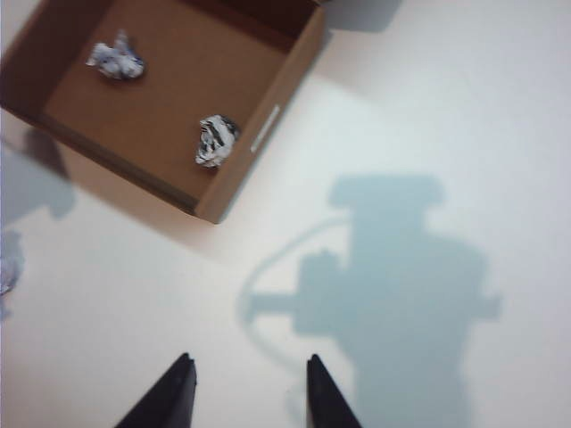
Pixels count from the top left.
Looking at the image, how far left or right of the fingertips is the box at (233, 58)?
5.0 cm to the left

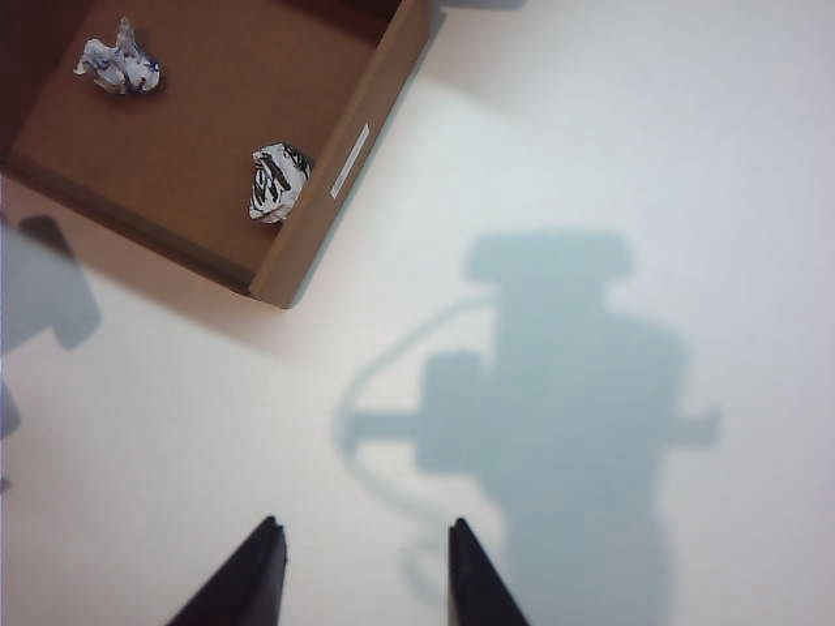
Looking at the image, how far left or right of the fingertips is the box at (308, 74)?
6.7 cm to the left

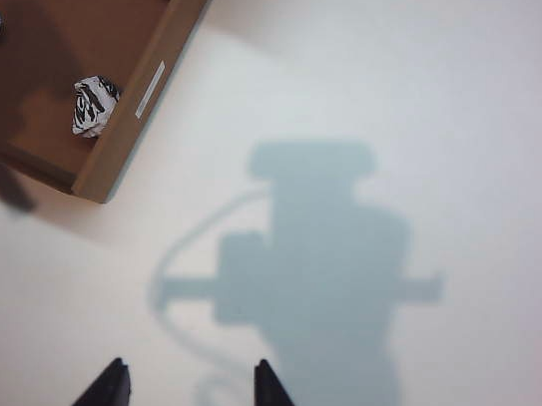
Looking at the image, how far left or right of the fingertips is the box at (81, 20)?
11.8 cm to the left

